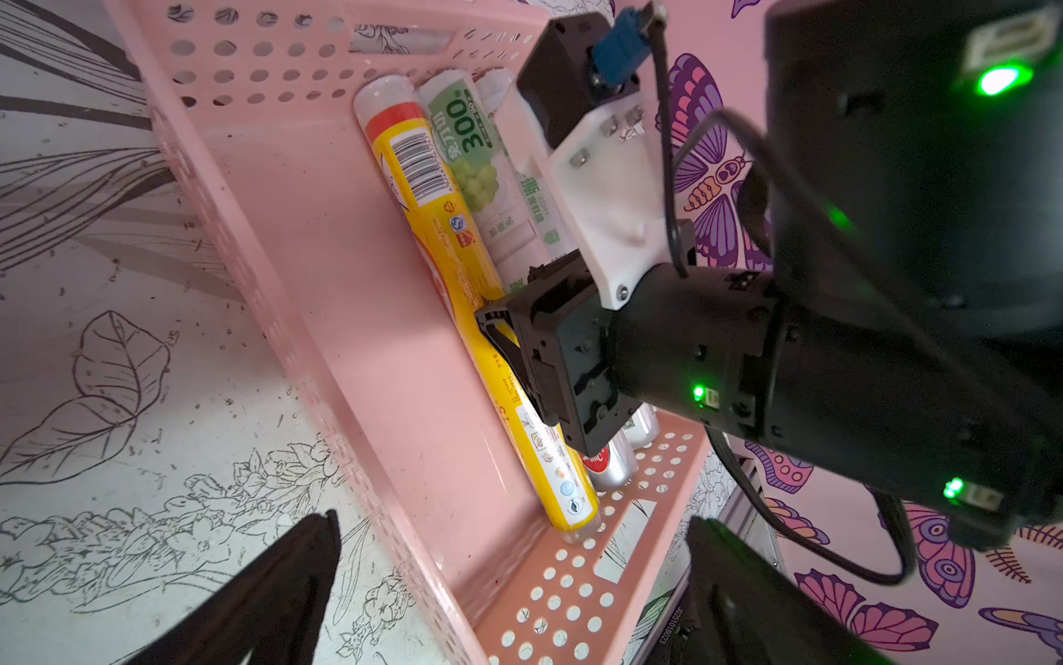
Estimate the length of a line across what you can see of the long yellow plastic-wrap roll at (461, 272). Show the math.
Real size ≈ 29.7 cm
Edges: (374, 81), (582, 537)
Apparent size = √((582 − 374)² + (537 − 81)²) = 501 px
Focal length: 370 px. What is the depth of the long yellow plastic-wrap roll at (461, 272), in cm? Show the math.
Distance from the camera = focal length × real size ÷ apparent size = 370 × 29.7 ÷ 501 = 21.9 cm
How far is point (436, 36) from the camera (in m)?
0.20
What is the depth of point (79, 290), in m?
0.15
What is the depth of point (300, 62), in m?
0.17
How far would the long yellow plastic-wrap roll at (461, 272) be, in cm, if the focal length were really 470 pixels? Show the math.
Distance from the camera = focal length × real size ÷ apparent size = 470 × 29.7 ÷ 501 = 27.9 cm
